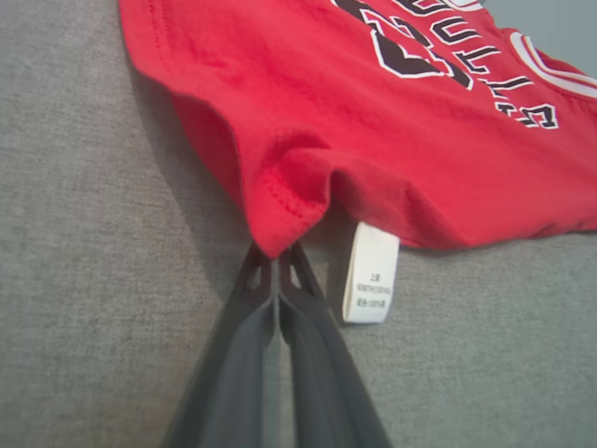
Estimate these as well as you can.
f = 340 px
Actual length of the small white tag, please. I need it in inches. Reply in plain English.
Around 1.3 in long.
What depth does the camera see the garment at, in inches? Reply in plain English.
It's about 6.5 in away.
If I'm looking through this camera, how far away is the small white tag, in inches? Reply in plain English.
About 4.7 in from the camera.
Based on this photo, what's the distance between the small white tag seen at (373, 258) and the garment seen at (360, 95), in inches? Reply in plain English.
My estimate is 3.5 in.
